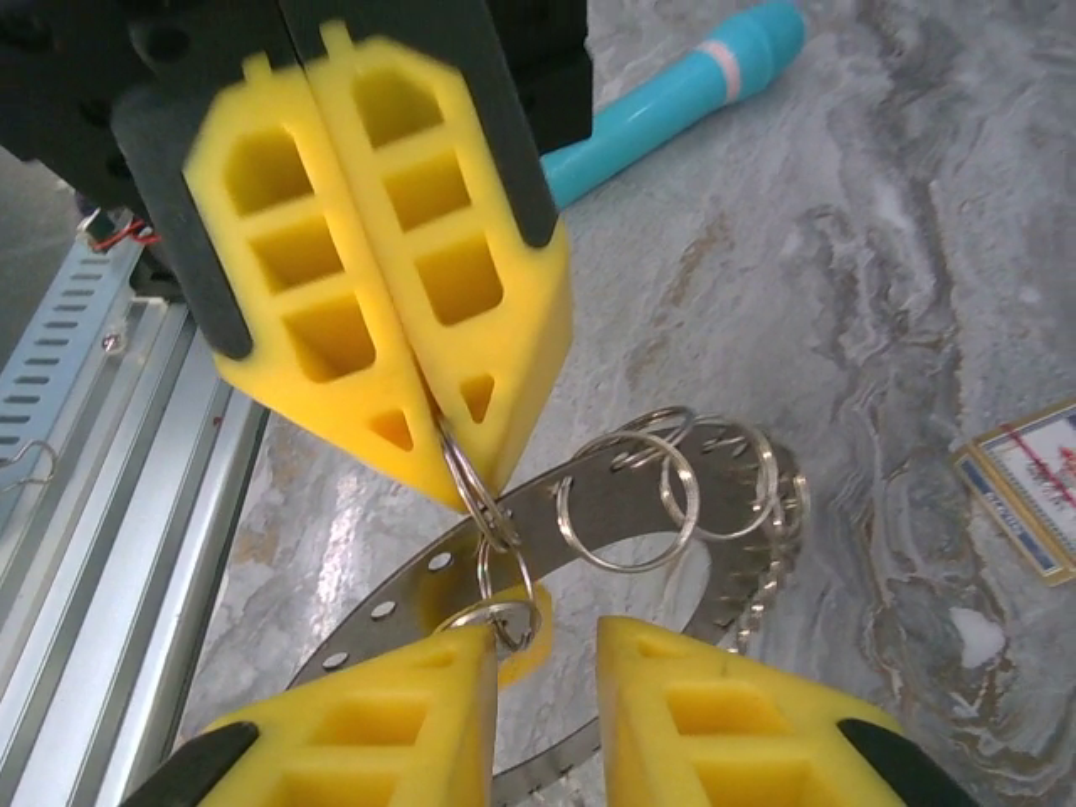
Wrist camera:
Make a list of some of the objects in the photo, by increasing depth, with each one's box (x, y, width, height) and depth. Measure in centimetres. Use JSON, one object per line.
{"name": "aluminum rail", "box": [0, 289, 264, 518], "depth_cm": 26.7}
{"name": "teal marker pen", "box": [543, 0, 262, 208], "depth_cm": 37.0}

